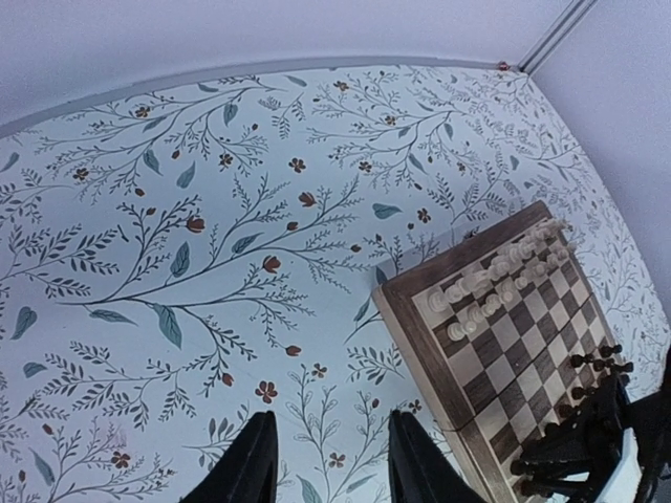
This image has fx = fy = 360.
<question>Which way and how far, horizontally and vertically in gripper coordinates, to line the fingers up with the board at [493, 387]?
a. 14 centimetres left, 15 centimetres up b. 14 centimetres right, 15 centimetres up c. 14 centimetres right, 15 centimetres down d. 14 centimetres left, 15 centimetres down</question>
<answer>c.</answer>
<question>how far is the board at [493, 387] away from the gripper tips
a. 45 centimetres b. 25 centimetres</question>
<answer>b.</answer>
